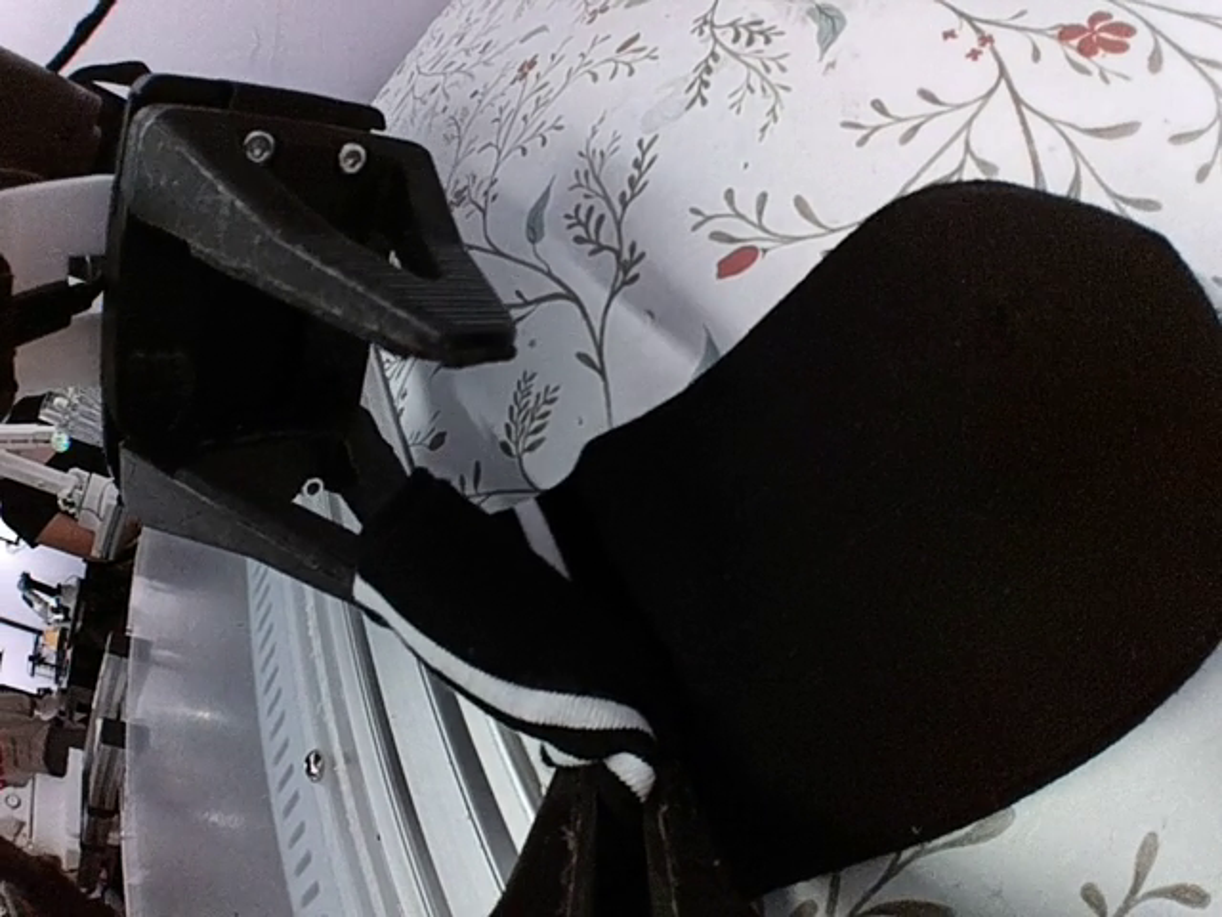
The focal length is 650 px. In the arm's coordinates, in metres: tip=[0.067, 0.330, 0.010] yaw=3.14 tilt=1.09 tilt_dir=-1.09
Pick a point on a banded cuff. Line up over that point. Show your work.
Banded cuff: at (514, 679)
Where the gripper would land: (658, 783)
Error right in the image ≈ -0.001 m
Error up in the image ≈ 0.016 m
Image right, in the arm's axes = (cos(yaw), sin(yaw)) = (cos(3.14), sin(3.14)) = (-1.000, 0.002)
Image up, in the arm's axes = (-sin(yaw), cos(yaw)) = (-0.002, -1.000)
Move = error right × image right + error up × image up = -0.001 × (-1.000, 0.002) + 0.016 × (-0.002, -1.000) = (0.001, -0.016) m
Target = tip + move = (0.067, 0.330) + (0.001, -0.016) = (0.068, 0.314) m
Length of the move = √(0.001² + (-0.016)²) = 0.016 m
Lined up before the move (within 0.02 m)? 0.016 < 0.02, so yes
